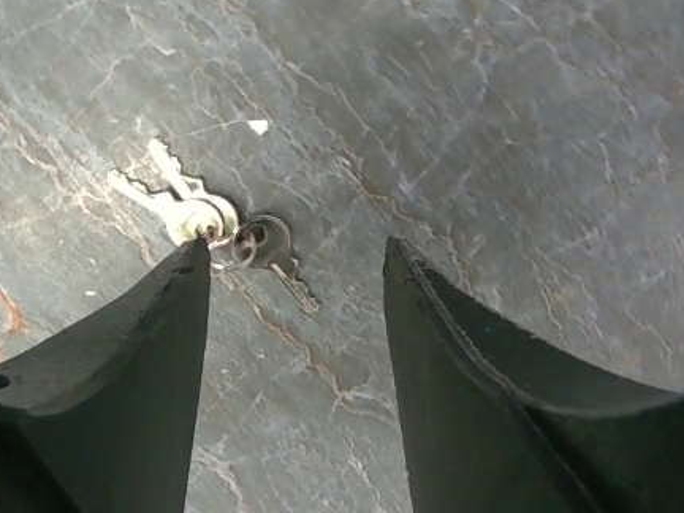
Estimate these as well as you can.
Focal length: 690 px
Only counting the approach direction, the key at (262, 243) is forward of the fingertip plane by 19mm.
